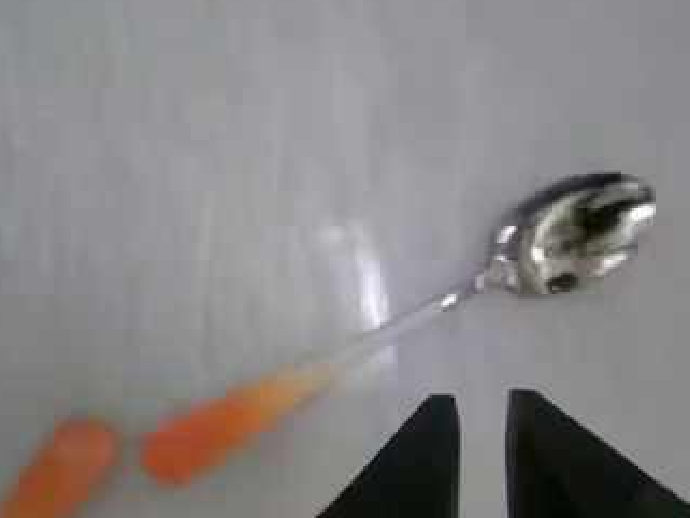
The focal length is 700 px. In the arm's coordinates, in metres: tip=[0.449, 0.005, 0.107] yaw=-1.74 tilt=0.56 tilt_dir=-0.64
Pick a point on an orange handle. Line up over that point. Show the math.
Orange handle: pixel (69, 465)
Where the gripper would land: (346, 413)
Gap right in the picture ≈ -0.075 m
Gap up in the picture ≈ -0.014 m
Picture right, in the arm's axes = (cos(yaw), sin(yaw)) = (cos(-1.74), sin(-1.74)) = (-0.168, -0.986)
Picture up, in the arm's axes = (-sin(yaw), cos(yaw)) = (0.986, -0.168)
Move = gap right · picture right + gap up · picture up = -0.075 · (-0.168, -0.986) + (-0.014) · (0.986, -0.168) = (-0.001, 0.076) m
New position = tip + move = (0.449, 0.005) + (-0.001, 0.076) = (0.448, 0.081) m
Length of the move = √((-0.001)² + 0.076²) = 0.076 m
Lined up to begin with (within 0.02 m)? 0.076 ≥ 0.02, so no
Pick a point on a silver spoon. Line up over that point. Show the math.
Silver spoon: pixel (566, 237)
Where the gripper would land: (346, 413)
Gap right in the picture ≈ 0.069 m
Gap up in the picture ≈ 0.057 m
Picture right, in the arm's axes = (cos(yaw), sin(yaw)) = (cos(-1.74), sin(-1.74)) = (-0.168, -0.986)
Picture up, in the arm's axes = (-sin(yaw), cos(yaw)) = (0.986, -0.168)
Move = gap right · picture right + gap up · picture up = 0.069 · (-0.168, -0.986) + 0.057 · (0.986, -0.168) = (0.045, -0.078) m
New position = tip + move = (0.449, 0.005) + (0.045, -0.078) = (0.494, -0.073) m
Length of the move = √(0.045² + (-0.078)²) = 0.090 m
Lined up to begin with (within 0.02 m)? 0.090 ≥ 0.02, so no
